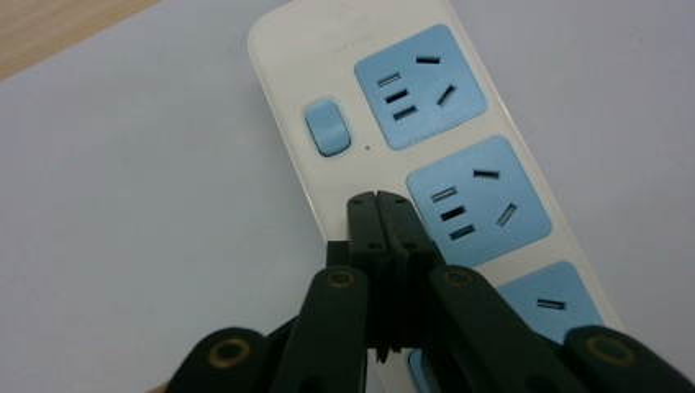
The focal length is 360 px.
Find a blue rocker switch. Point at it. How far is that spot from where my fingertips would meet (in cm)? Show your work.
Where the fingertips would meet: pixel (379, 217), depth ~ 11.2 cm
Blue rocker switch: pixel (322, 115), depth ~ 11.8 cm
Forward = object depth - fingertip depth = 11.8 - 11.2 = 0.6 cm
Right of the fingertips ~ -1.9 cm
Down from the fingertips ~ -3.3 cm
Total distance = sqrt(forward**2 + right**2 + down**2) = sqrt(0.6**2 + (-1.9)**2 + (-3.3)**2) = 3.9 cm
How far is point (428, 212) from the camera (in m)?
0.110
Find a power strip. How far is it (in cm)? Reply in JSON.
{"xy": [394, 121], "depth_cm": 11.5}
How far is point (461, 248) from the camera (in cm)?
10.7
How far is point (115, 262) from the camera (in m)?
0.154
